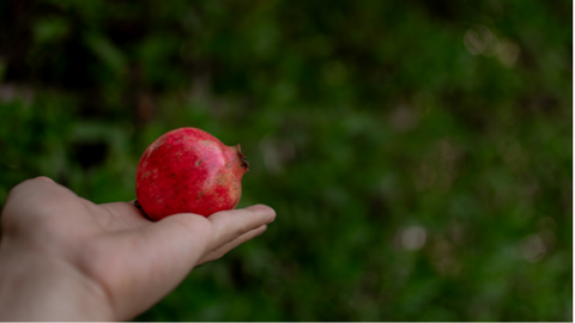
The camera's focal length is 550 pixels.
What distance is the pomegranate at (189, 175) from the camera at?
37.2 cm
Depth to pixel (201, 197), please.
37.4 cm
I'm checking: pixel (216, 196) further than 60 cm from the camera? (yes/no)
no
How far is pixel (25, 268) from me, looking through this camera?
29.3 cm
